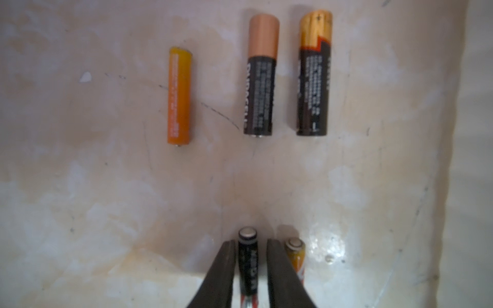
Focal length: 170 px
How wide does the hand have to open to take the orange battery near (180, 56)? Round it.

1 cm

